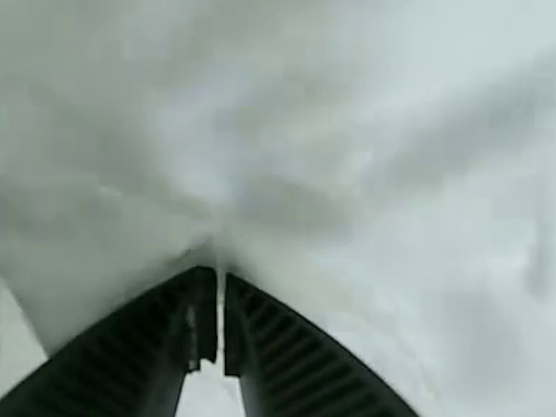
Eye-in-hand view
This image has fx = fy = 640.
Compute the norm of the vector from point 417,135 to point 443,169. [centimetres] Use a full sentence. Point 417,135 and point 443,169 are 0.9 cm apart.
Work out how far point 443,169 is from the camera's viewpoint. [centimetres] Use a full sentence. Along the camera's viewing axis, point 443,169 is 12.3 cm out.
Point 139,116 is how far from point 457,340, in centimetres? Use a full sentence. The direct distance between point 457,340 and point 139,116 works out to 8.3 cm.
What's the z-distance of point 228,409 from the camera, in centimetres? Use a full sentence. Point 228,409 is at a depth of 15.4 cm.
